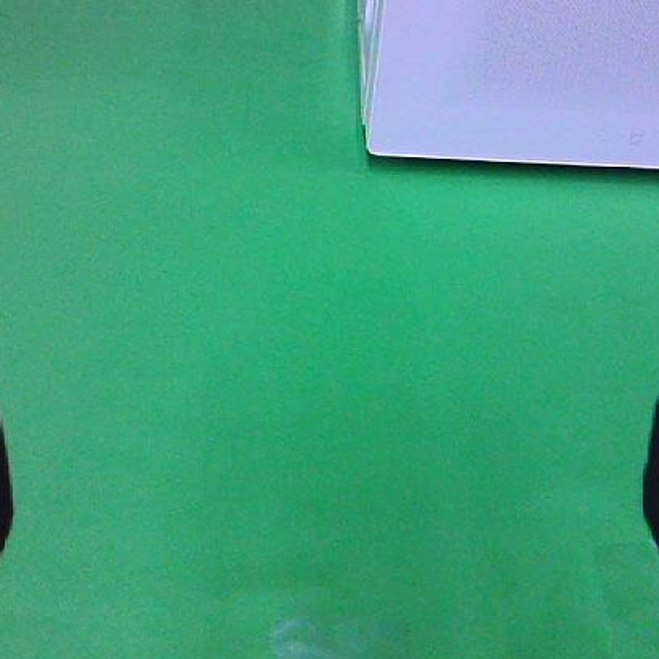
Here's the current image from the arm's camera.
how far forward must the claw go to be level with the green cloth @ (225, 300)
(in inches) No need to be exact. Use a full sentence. Depth-wise, along the approach, the green cloth @ (225, 300) lies in front of the fingers by 12in.
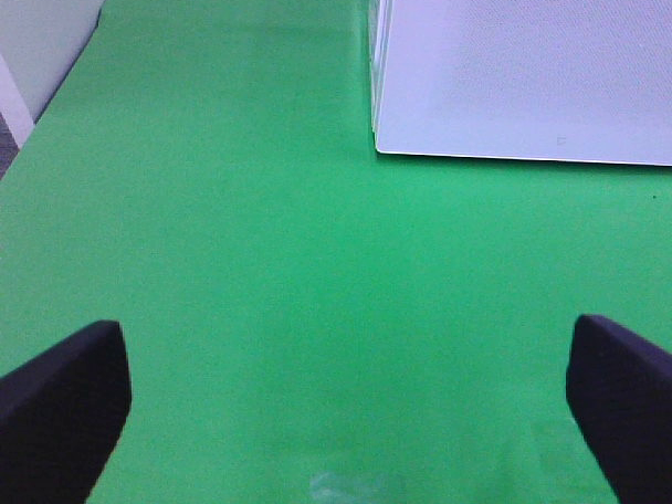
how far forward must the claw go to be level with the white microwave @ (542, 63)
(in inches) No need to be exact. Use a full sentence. Depth-wise, along the approach, the white microwave @ (542, 63) lies in front of the fingers by 14in.
